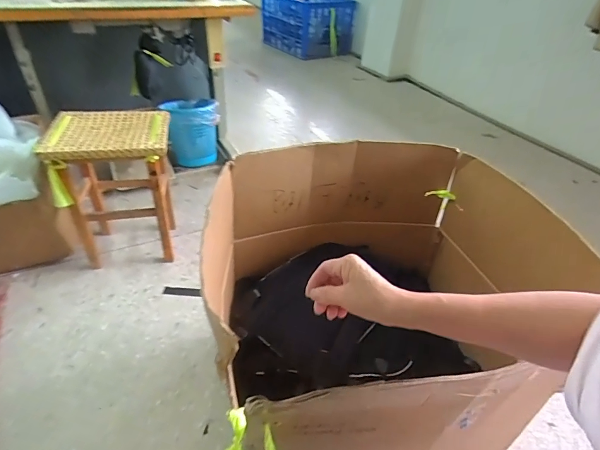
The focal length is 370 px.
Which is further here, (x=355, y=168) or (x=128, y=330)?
(x=128, y=330)

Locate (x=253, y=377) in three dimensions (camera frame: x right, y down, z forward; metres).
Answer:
(-0.105, 0.344, 0.841)

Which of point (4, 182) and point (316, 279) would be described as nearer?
point (316, 279)

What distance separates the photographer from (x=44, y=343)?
111.4 cm

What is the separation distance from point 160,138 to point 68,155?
256mm

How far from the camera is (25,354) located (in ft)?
3.528

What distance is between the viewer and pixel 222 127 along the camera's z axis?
1.999 m

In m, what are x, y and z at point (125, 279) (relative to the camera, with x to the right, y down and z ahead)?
(-0.617, 0.191, 1.310)

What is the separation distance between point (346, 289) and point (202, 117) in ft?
5.247

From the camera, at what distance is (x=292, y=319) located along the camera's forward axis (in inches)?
34.95

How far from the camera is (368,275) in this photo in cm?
41.4

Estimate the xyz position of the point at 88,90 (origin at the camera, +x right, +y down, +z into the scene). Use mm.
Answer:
(-1160, -735, 2031)

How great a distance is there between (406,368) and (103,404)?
30.66 inches

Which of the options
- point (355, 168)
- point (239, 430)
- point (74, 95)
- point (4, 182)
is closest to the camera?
point (239, 430)

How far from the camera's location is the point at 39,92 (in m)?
1.607

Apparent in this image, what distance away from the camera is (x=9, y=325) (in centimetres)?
116.0

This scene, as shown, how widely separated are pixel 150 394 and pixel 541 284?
1.093 meters

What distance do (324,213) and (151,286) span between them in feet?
2.323

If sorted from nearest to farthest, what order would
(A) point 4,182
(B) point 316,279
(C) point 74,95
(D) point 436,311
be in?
(D) point 436,311
(B) point 316,279
(A) point 4,182
(C) point 74,95

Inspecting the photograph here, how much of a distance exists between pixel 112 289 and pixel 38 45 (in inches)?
54.24

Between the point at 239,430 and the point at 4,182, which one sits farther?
the point at 4,182

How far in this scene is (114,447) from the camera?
0.894 m

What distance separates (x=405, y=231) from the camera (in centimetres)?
109.0
